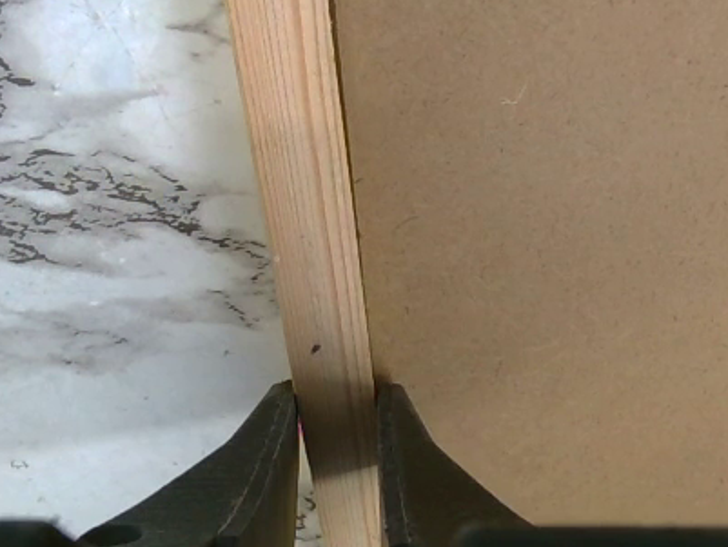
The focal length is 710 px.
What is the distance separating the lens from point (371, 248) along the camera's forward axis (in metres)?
0.142

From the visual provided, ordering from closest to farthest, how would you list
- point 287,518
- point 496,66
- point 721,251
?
1. point 287,518
2. point 496,66
3. point 721,251

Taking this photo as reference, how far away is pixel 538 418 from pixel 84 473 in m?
0.105

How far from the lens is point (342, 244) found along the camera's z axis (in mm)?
130

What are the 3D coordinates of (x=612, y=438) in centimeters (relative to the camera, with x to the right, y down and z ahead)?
(6.0, 4.0, 16.9)

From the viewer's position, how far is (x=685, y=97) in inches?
5.30

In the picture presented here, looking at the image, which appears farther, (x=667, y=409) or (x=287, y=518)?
(x=667, y=409)

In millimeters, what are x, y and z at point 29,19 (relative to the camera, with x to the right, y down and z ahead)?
(-55, -41, 118)

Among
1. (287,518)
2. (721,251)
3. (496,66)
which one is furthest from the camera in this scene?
(721,251)

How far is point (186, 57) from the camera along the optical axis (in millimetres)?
125

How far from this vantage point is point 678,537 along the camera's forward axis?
0.033m

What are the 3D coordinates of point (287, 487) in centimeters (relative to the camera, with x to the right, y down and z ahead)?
(-1.1, 3.1, 10.2)

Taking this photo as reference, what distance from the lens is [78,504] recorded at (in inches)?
6.38

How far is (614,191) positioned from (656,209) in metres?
0.010

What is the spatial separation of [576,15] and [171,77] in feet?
0.235

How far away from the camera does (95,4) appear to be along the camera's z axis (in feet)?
0.390

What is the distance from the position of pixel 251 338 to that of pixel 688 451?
0.112 m

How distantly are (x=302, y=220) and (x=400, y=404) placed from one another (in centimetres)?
3.7

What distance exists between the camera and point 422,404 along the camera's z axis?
0.159m

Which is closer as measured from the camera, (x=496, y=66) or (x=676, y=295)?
(x=496, y=66)

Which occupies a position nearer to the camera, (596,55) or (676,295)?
(596,55)

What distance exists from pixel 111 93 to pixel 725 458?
165mm

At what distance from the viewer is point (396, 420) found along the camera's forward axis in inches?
4.63
